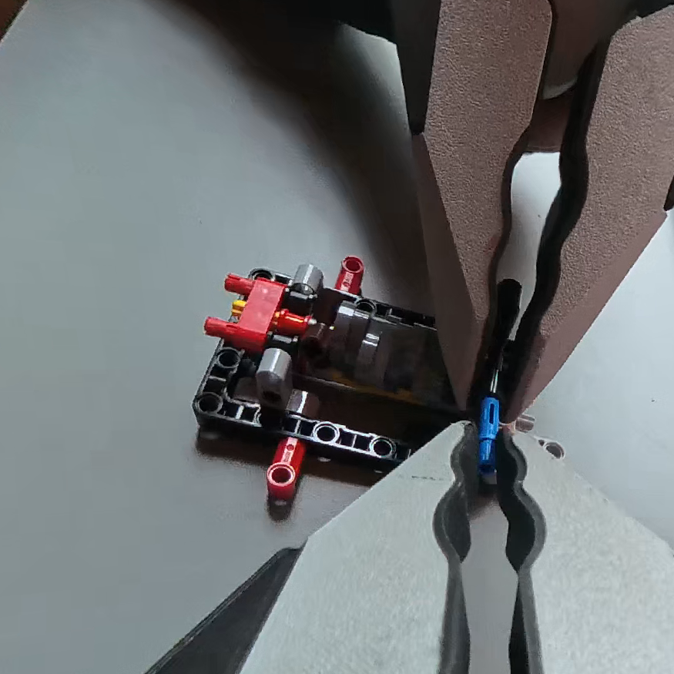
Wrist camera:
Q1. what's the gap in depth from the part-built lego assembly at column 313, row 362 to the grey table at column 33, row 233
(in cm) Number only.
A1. 5.1

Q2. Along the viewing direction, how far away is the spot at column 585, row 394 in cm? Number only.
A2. 20.1

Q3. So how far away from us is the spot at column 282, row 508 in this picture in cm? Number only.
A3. 17.4

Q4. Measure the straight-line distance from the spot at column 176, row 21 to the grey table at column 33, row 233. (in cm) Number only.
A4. 12.6

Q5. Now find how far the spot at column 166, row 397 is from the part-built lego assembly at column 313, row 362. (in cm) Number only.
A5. 4.4

